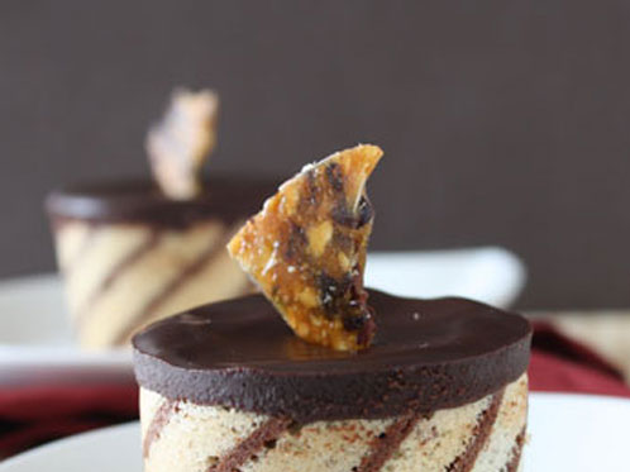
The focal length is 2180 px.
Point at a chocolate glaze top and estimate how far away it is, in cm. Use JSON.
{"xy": [330, 378], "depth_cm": 39.0}
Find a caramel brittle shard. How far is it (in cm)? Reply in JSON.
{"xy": [316, 248], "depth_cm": 41.2}
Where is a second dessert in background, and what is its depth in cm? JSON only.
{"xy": [152, 232], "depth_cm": 64.7}
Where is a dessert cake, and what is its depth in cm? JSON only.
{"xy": [330, 438], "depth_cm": 39.7}
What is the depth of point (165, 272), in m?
0.647
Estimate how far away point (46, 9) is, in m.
0.862
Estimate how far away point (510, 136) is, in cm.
88.1
